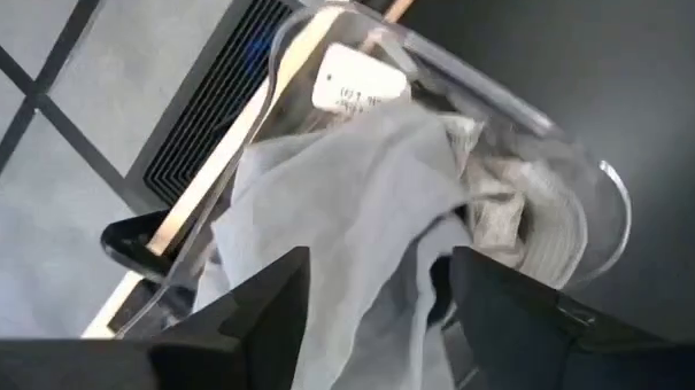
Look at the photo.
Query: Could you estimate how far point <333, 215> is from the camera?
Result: 178mm
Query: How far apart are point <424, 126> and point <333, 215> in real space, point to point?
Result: 61mm
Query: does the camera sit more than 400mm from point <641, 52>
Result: nope
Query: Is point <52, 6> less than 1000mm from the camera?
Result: nope
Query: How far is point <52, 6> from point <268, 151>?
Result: 1635mm
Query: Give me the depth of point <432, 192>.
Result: 156mm
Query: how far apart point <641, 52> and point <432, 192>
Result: 171mm
